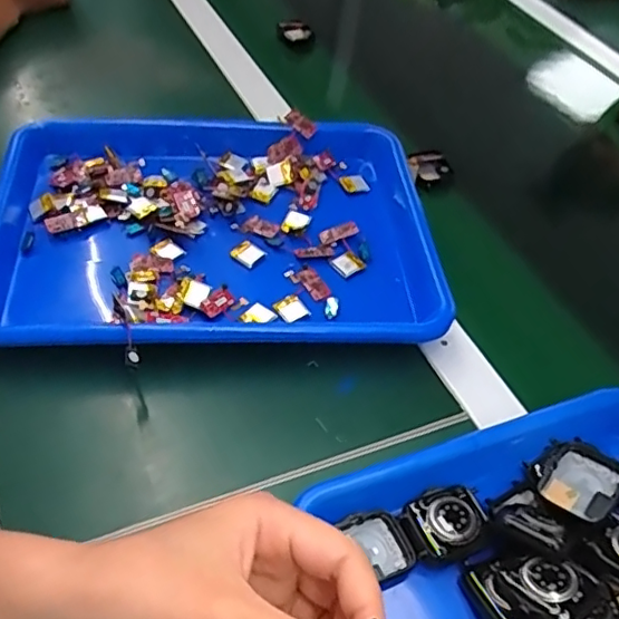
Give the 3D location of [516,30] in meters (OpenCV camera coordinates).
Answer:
(0.301, -0.404, 1.019)

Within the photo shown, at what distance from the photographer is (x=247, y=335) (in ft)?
1.315

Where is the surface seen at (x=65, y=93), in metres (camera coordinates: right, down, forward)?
(-0.281, -0.245, 0.738)

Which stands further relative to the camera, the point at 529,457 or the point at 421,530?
the point at 529,457

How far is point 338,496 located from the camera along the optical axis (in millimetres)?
329

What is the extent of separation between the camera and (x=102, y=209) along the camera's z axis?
0.503m

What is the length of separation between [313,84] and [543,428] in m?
1.226

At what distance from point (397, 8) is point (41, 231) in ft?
3.663

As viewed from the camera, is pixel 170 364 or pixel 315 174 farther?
pixel 315 174

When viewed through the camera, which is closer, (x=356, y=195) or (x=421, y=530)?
(x=421, y=530)

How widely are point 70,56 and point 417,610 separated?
732 millimetres

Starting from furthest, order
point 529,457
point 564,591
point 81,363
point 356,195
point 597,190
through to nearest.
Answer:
point 597,190
point 356,195
point 81,363
point 529,457
point 564,591

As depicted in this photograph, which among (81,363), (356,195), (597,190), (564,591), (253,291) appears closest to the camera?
(564,591)

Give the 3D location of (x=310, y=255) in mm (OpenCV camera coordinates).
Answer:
(-1, -39, 491)

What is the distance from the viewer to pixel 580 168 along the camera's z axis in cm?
128.8

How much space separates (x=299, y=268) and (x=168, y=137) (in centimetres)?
18.1

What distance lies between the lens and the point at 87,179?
519 millimetres

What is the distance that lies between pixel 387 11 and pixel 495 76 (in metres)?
0.396

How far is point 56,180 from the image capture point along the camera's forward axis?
527mm

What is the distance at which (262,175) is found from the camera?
0.550 m

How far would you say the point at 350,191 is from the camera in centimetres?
55.3

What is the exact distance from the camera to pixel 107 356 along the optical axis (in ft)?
1.382

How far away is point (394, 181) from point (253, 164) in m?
0.121
